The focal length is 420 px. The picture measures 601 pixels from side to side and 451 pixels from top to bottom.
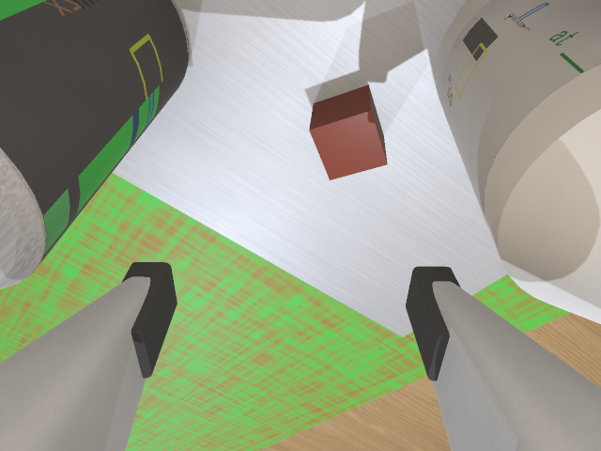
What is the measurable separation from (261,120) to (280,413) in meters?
0.30

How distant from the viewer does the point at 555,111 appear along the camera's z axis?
0.09 m

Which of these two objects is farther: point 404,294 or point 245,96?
point 404,294

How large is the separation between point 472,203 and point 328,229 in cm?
7.9

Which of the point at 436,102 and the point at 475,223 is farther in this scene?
the point at 475,223

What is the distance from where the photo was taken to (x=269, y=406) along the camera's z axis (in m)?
0.39

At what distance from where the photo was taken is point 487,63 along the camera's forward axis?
0.418ft

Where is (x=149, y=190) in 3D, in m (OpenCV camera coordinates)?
(-0.084, -0.020, 0.237)

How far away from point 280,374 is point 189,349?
0.253 feet

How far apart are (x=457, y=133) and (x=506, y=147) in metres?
0.04

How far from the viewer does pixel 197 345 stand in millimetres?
334

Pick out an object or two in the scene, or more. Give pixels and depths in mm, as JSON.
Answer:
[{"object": "block", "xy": [348, 133], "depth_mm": 175}, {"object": "can", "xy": [74, 108], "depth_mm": 106}]

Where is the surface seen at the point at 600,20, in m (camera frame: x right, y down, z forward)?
(0.073, -0.050, 0.104)

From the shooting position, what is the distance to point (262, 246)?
25.7cm

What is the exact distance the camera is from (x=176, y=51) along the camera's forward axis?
0.543 feet

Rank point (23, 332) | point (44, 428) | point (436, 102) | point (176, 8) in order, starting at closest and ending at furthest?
point (44, 428) < point (176, 8) < point (436, 102) < point (23, 332)

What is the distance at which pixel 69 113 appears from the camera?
0.341 feet

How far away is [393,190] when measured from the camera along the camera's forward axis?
22.2 cm
